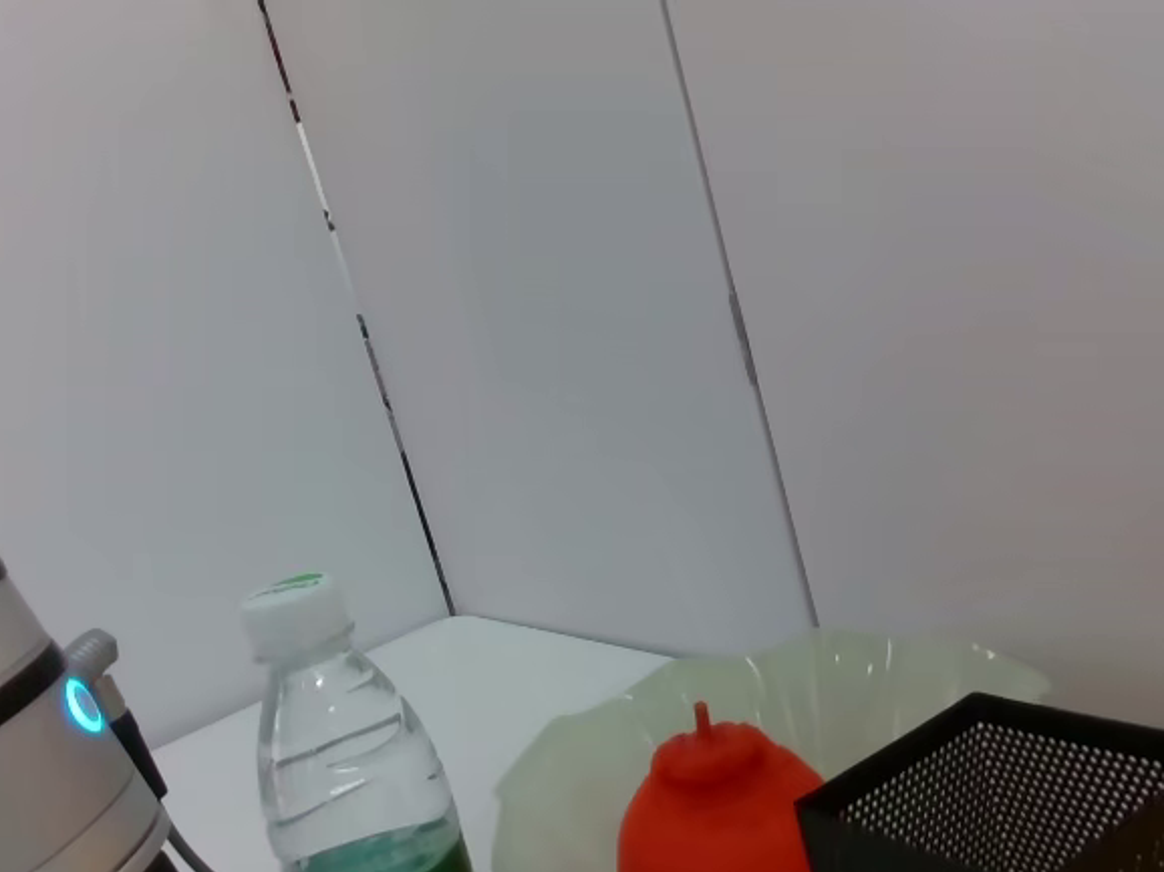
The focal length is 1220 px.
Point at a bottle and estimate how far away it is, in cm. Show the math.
Position in the image: (349, 806)
Edge pixels: (261, 812), (439, 759)
Apparent size = sqrt((439 - 261)^2 + (812 - 759)^2) = 186 px
Real size ≈ 5.9 cm
Depth = focal length * real size / apparent size = 1220 * 5.9 / 186 = 38.7 cm
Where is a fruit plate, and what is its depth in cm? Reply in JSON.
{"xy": [568, 778], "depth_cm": 51.4}
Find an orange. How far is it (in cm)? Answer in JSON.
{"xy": [709, 814], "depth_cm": 43.1}
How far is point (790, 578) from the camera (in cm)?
63.7
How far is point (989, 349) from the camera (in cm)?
48.8
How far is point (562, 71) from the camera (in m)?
0.64
